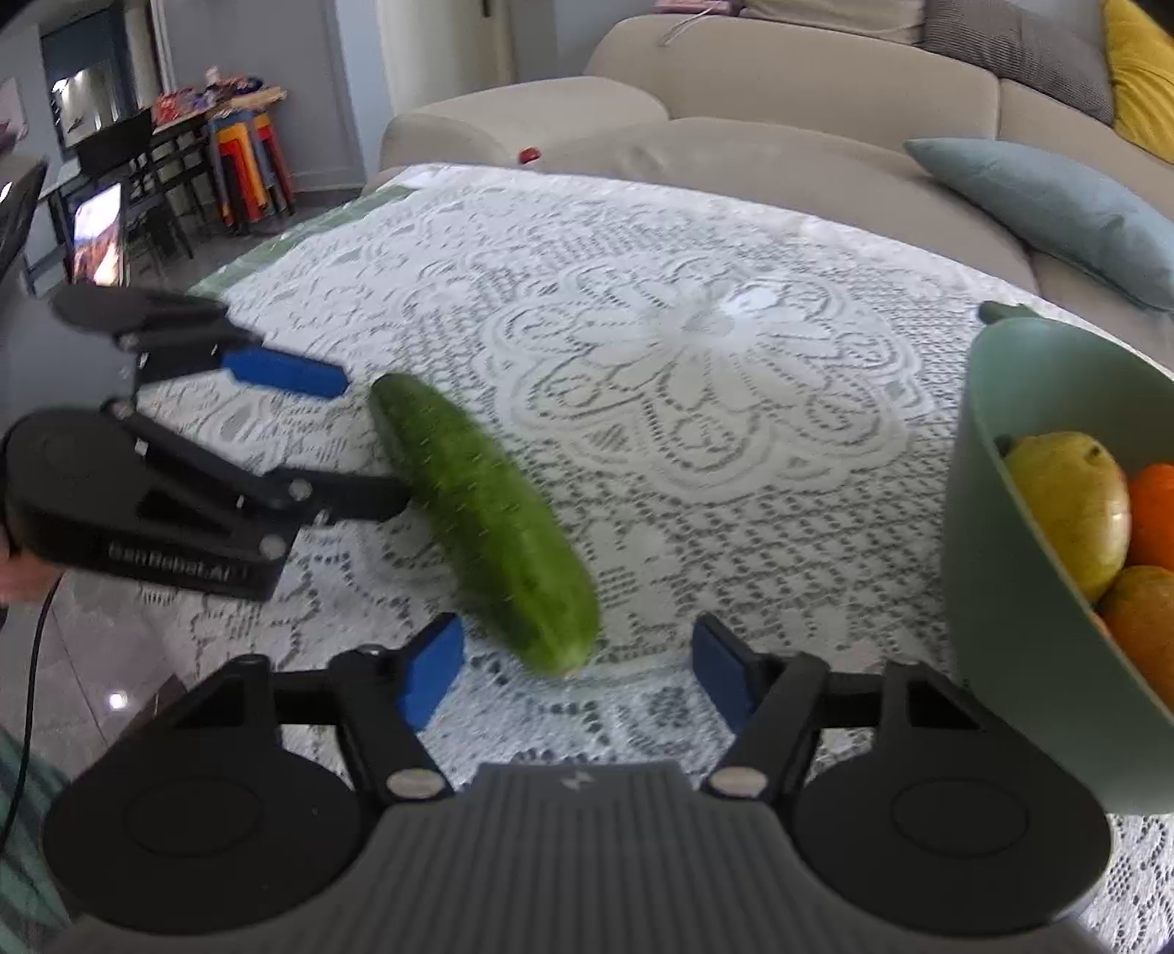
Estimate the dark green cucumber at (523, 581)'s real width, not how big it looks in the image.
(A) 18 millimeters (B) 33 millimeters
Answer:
B
